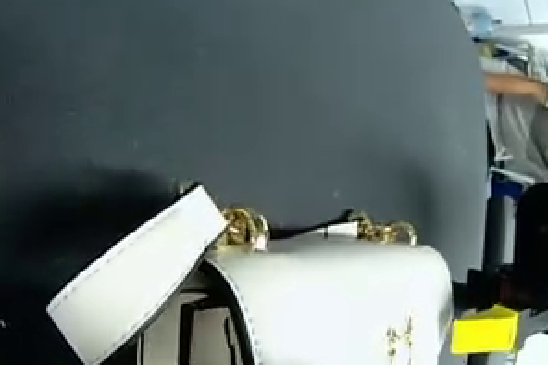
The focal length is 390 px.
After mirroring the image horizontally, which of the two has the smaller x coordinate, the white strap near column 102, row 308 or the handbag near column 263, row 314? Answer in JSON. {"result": "the handbag"}
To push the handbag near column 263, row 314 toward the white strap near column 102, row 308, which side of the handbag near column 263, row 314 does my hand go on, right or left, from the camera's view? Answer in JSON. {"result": "right"}
